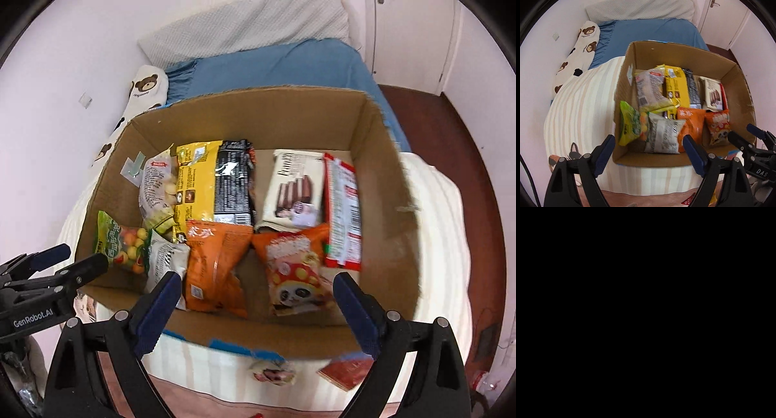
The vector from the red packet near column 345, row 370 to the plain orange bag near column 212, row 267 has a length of 0.212 m.
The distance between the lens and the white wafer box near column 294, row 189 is 0.224 m.
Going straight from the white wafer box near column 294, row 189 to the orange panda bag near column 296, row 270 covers 0.093 m.
